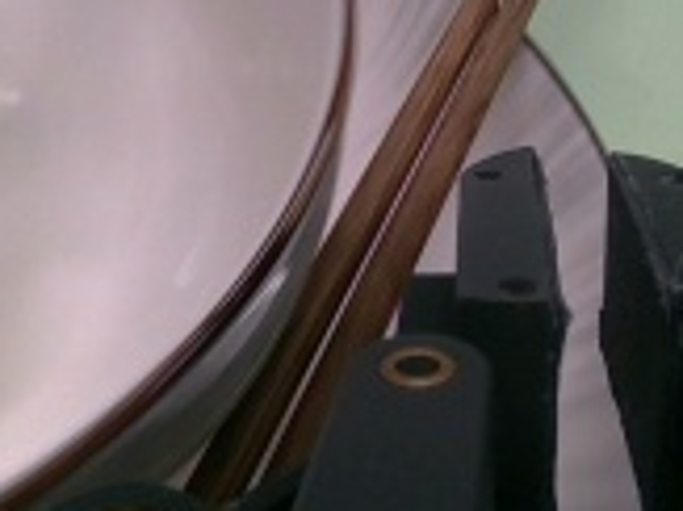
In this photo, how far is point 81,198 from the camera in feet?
0.465

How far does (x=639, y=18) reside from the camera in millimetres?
190

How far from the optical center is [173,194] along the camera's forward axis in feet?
0.447

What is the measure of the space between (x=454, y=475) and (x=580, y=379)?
0.247 feet

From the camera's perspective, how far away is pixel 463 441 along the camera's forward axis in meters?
0.063

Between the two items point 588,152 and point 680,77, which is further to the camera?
point 680,77

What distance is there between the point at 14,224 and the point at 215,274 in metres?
0.035

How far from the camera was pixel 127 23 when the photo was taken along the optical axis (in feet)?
0.448

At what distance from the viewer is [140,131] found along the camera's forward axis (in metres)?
0.140

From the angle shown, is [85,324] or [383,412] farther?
[85,324]

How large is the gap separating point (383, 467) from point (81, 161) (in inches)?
3.74

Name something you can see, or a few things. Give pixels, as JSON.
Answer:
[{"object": "plate", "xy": [546, 161]}]

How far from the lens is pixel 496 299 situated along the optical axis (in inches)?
2.94

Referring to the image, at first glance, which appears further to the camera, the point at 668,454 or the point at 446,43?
the point at 446,43

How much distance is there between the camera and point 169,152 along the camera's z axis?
13.7 centimetres

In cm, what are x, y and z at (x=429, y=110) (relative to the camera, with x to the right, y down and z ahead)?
(1.3, -2.1, 13.2)

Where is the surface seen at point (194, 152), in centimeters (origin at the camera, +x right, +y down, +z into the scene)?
(-2.0, -1.5, 13.4)
